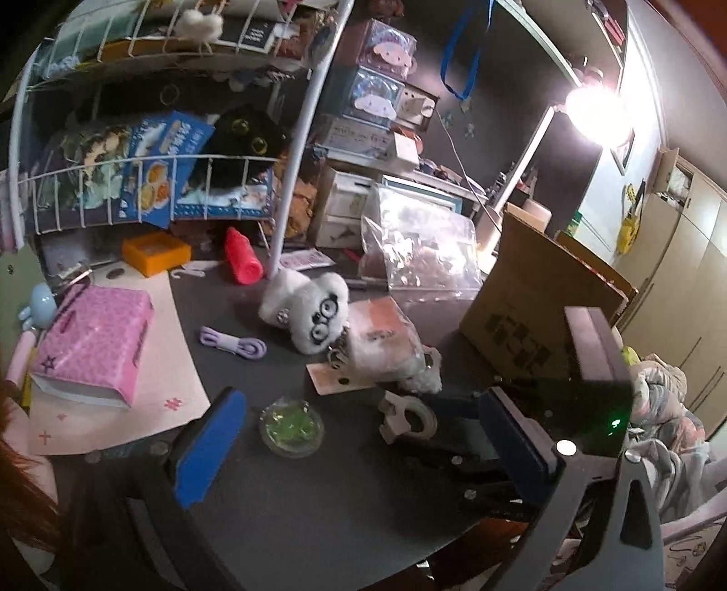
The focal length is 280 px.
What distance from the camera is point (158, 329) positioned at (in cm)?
20.5

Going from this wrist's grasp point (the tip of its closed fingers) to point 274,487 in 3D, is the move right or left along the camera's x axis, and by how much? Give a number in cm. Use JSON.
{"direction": "left", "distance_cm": 5.6}

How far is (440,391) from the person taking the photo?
0.258 meters

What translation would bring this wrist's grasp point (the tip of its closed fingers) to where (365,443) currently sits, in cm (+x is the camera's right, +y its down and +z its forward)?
(0.2, 6.8, 6.3)

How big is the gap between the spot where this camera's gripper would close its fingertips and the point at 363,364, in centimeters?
9.3

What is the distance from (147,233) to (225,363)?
0.226 meters

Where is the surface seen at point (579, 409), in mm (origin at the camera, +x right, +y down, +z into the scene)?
(120, 56, 112)

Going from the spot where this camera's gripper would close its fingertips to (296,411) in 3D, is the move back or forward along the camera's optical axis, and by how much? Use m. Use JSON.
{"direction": "forward", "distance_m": 0.065}

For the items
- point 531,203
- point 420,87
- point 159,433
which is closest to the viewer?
point 159,433

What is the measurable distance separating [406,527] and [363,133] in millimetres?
438

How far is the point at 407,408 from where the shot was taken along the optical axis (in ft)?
0.720

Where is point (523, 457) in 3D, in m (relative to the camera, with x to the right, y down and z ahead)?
(0.051, 0.048, 0.068)

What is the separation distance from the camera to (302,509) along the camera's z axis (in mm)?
138

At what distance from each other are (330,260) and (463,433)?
0.289 m

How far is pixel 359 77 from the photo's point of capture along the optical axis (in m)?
0.294

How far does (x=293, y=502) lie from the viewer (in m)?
0.141

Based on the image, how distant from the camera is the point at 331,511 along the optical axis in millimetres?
143

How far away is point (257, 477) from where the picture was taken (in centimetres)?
14.7

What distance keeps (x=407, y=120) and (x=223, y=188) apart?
0.448m

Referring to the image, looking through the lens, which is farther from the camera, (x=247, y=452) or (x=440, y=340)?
(x=440, y=340)

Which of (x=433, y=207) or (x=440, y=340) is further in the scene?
(x=433, y=207)

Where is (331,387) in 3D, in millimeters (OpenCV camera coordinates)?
(-25, 65, 220)

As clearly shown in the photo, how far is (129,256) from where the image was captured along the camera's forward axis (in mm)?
237

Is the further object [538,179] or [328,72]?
[538,179]

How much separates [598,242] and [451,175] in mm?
1293

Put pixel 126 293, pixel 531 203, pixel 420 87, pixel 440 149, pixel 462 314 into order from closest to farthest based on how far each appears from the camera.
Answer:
pixel 126 293
pixel 462 314
pixel 420 87
pixel 440 149
pixel 531 203
